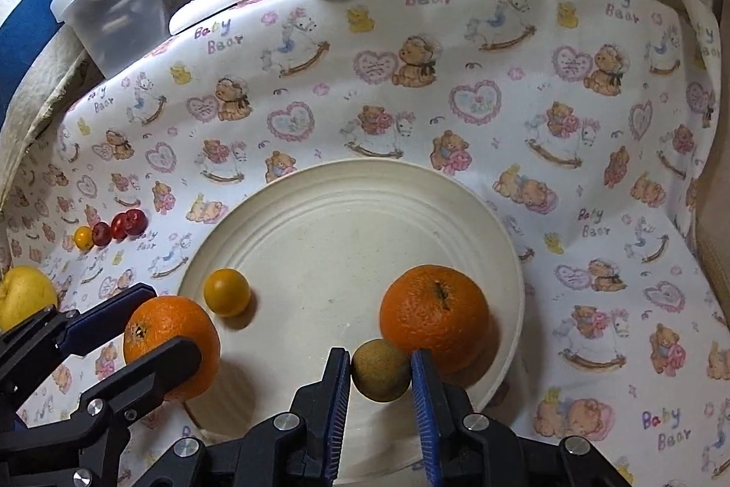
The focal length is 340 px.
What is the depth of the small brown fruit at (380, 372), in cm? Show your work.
True span: about 2.5 cm
Endpoints: (380, 338), (380, 403)
Span in pixels = 403 - 338 = 65 px
Distance from the camera = focal length * true span / span in pixels = 340 * 2.5 / 65 = 13.1 cm
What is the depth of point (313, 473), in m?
0.07
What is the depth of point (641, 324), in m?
0.16
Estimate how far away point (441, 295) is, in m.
0.14
